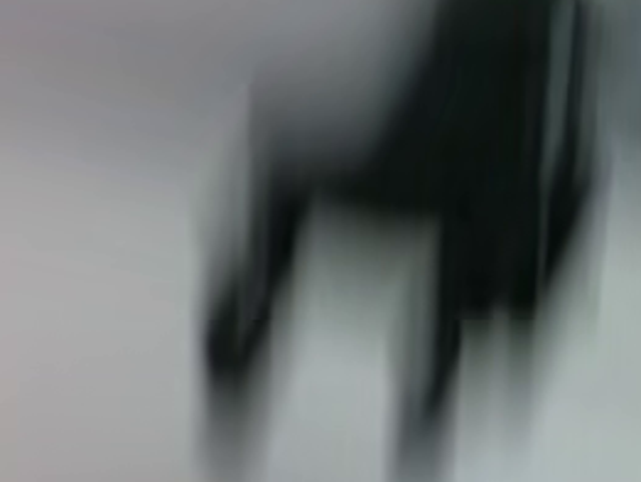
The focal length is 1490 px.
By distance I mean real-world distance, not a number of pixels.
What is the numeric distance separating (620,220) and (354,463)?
0.783ft

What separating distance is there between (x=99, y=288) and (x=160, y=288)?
0.95 inches

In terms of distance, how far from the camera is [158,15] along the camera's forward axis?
841 millimetres

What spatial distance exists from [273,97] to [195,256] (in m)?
0.162

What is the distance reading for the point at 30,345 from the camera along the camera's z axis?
58.0 cm

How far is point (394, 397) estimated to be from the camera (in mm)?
579

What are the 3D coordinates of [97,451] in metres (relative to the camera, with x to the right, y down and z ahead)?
(-0.078, 0.074, 0.534)

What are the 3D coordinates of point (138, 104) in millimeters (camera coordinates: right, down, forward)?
(-89, -67, 755)

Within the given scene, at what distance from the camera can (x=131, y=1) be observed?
83.9 centimetres

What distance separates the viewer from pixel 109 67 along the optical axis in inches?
30.88

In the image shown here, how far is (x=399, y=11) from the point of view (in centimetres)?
83.8

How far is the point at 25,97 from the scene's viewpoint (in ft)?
2.448

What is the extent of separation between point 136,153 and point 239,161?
4.8 cm

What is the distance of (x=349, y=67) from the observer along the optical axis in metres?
0.826

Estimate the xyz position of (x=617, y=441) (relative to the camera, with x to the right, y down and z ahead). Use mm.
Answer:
(115, 78, 572)

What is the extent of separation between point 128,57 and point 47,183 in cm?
13.9

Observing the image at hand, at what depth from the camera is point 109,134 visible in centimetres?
72.7
